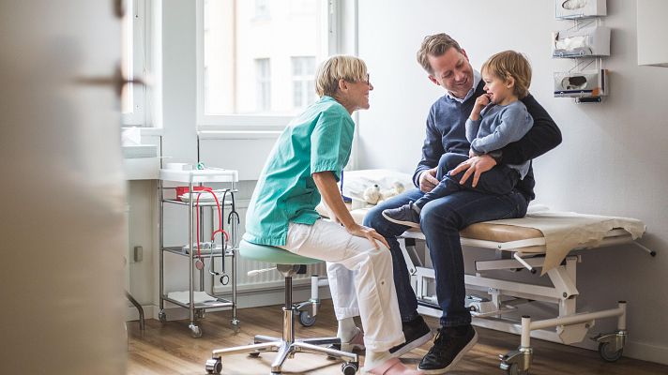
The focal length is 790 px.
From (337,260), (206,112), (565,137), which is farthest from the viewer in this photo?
(206,112)

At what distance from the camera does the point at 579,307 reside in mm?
3287

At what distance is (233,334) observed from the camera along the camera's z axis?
3.54m

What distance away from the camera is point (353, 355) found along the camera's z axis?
279 centimetres

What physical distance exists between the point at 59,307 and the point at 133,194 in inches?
136

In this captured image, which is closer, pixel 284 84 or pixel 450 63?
pixel 450 63

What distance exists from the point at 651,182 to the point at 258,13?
230 cm

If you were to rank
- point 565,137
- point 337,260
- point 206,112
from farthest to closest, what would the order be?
point 206,112 → point 565,137 → point 337,260

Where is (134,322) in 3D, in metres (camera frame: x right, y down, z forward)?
(-0.95, 0.64, 3.75)

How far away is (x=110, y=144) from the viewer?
0.50 meters

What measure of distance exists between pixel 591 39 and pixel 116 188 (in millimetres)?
2854

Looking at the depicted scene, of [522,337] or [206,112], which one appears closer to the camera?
[522,337]

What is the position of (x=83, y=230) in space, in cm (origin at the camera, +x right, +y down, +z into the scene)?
(-16, 3, 49)

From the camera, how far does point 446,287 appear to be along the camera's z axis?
2.81 m

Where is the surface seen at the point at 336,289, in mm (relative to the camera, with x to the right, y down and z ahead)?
(9, 396, 3059)

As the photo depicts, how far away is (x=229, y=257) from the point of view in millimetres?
4070

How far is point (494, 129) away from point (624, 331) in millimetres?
936

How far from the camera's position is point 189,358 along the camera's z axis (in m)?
3.12

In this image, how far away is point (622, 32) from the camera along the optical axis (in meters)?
3.06

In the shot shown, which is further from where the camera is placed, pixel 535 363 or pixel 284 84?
pixel 284 84

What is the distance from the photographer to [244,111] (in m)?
4.29

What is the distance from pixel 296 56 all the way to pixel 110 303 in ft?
13.3

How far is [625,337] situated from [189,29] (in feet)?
7.94
